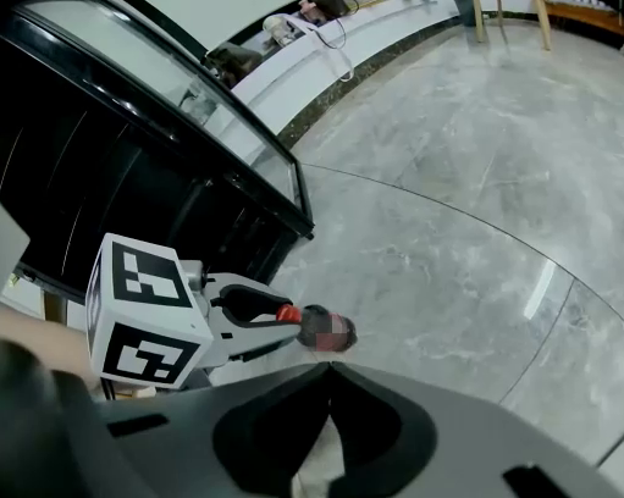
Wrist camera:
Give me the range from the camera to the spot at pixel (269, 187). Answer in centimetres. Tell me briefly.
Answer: The camera is separated from the spot at pixel (269, 187) by 37.0 cm.
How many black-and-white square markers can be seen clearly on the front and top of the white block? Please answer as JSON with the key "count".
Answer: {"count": 2}
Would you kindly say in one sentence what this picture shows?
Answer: It shows a wide-angle view from a gripper, with a second, marker-covered gripper holding a small bottle above a grey marbled floor beside a black-framed structure.
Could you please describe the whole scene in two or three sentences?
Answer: A gripper at the bottom of the view looks down over a shiny grey marbled floor, while another gripper with a white block bearing black-and-white square markers holds a small dark bottle with a red cap. To the left is a black-framed structure with a dark interior and a glass panel. Along the top there is a white ledge with some items and a cable, and the wooden legs of a piece of furniture stand on the floor.
